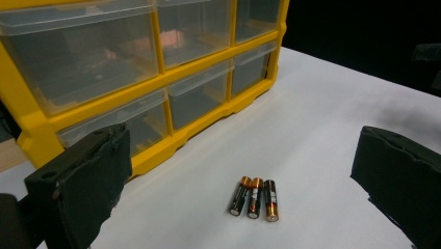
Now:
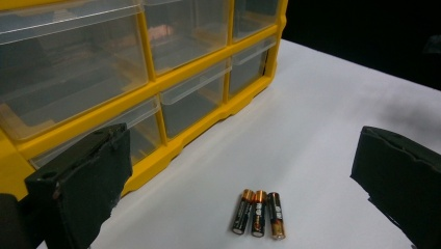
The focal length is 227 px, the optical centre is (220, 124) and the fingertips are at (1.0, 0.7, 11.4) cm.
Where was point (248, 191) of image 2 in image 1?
[246, 178]
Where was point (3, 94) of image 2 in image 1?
[37, 81]
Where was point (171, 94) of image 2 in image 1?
[177, 87]
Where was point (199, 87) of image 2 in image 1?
[203, 82]
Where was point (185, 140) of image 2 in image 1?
[190, 132]
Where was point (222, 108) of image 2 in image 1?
[225, 106]
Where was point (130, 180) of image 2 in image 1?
[137, 164]
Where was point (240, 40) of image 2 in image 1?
[242, 43]
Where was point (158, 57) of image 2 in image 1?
[168, 56]
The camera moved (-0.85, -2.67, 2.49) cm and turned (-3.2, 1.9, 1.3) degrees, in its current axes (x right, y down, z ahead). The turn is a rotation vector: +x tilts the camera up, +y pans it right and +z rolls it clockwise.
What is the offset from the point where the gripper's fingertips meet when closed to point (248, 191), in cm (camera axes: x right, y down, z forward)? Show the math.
Match in image 1: (246, 178)
Lens distortion: small
With the camera's turn undone = (246, 178) rotated by (3.2, -1.9, -1.3) degrees = (239, 164)
Disparity in y = 164 - 191 = -27 px
Pixels from centre = 164 - 124 = 40 px
Depth = (focal length * move down - pixels from centre * move ahead) / disparity = (227 * (-2.67) - 40 * 2.49) / (-27) = (-606.09 - 99.6) / (-27) = -705.69 / (-27) = 26.1 cm
Right of the camera = (x - centre x) * depth / focal length = (248 - 220) * 26.1 / 227 = 3.2 cm
Down from the camera = (y - centre y) * depth / focal length = (191 - 124) * 26.1 / 227 = 7.7 cm
From the fingertips = (right, down, depth) - fingertips = (3.2, 7.7, 26.1) - (1.0, 0.7, 11.4) = (2.2, 7.0, 14.7) cm
Between the fingers? no
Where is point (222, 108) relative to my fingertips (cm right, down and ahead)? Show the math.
Match in image 1: (225, 106)
Lens distortion: small
With the camera's turn undone = (225, 106) rotated by (3.2, -1.9, -1.3) degrees = (217, 93)
Disparity in y = 93 - 108 = -15 px
Pixels from centre = 93 - 124 = -31 px
Depth = (focal length * move down - pixels from centre * move ahead) / disparity = (227 * (-2.67) - (-31) * 2.49) / (-15) = (-606.09 - (-77.19)) / (-15) = -528.9 / (-15) = 35.3 cm
Right of the camera ≈ 0.2 cm
Down from the camera ≈ -2.6 cm
From the fingertips = (right, down, depth) - fingertips = (0.2, -2.6, 35.3) - (1.0, 0.7, 11.4) = (-0.8, -3.3, 23.9) cm
Between the fingers? no
